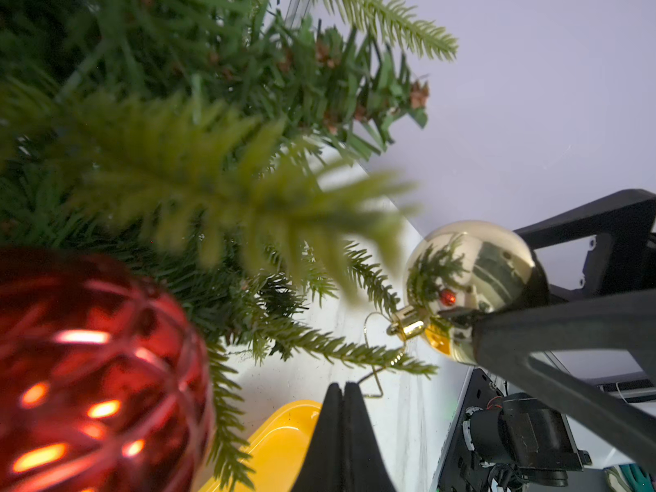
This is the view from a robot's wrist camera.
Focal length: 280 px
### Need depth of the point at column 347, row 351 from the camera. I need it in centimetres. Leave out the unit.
11.3

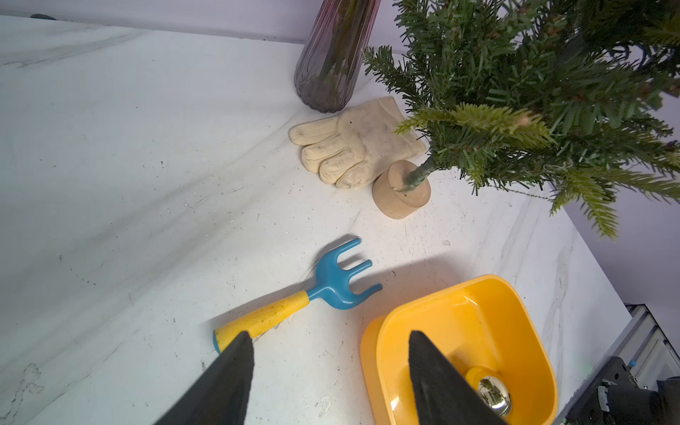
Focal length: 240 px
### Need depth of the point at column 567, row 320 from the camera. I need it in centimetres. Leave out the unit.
44.6

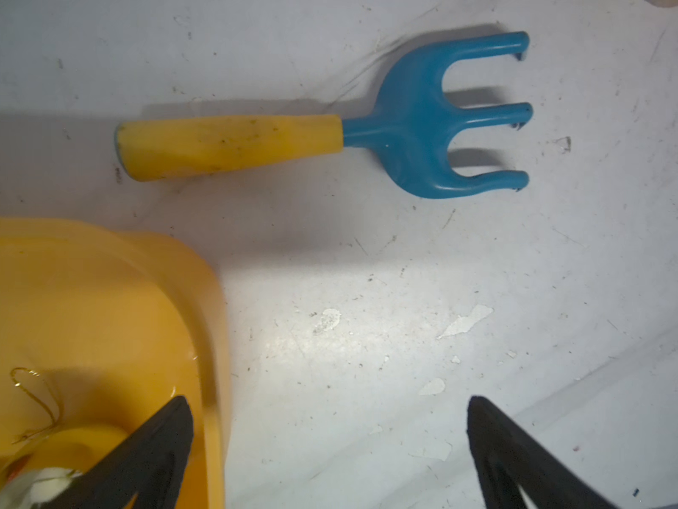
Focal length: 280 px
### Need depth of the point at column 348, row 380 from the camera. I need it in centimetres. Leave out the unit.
18.1

